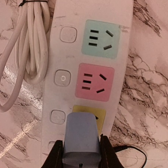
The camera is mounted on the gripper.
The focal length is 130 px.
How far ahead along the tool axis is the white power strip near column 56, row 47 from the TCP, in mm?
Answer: 59 mm
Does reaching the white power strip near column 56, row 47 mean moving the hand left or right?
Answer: left
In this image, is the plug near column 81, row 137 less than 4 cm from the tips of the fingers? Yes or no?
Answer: yes
